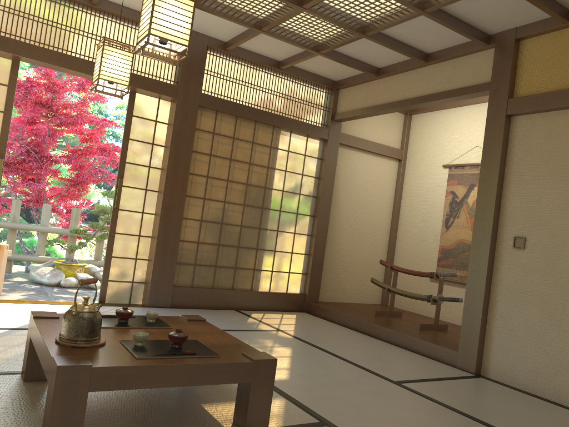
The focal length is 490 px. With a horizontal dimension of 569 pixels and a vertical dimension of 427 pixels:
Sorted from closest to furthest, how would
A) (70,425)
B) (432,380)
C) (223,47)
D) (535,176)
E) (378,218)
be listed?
(70,425) → (432,380) → (535,176) → (223,47) → (378,218)

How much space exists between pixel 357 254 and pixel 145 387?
4.97 meters

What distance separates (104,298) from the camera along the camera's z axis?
511 cm

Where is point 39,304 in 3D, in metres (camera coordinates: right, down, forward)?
(-2.26, 0.84, 4.55)

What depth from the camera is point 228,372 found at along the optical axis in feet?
7.45

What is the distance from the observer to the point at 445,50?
4892 mm

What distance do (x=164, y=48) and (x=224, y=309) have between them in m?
3.66

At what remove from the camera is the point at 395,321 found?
18.4 ft

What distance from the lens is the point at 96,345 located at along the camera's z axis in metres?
2.23

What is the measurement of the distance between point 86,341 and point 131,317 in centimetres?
71

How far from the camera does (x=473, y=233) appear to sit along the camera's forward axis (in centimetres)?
434

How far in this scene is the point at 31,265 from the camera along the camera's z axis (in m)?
6.80

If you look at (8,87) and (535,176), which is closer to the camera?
(535,176)

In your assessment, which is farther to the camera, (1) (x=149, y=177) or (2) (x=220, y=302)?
(2) (x=220, y=302)

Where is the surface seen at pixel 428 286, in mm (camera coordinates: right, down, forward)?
(1889, 953, 6479)

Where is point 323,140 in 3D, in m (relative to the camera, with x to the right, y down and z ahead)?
(0.51, -0.94, 6.41)

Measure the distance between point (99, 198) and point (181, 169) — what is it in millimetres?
6430

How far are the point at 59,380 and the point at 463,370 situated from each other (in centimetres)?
344

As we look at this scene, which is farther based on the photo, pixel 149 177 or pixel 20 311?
pixel 149 177

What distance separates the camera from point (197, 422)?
2.38 m

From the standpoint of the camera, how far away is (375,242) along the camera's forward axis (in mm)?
6949

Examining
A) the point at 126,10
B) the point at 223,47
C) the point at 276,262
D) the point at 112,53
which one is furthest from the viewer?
the point at 276,262

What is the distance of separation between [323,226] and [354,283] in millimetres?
1011
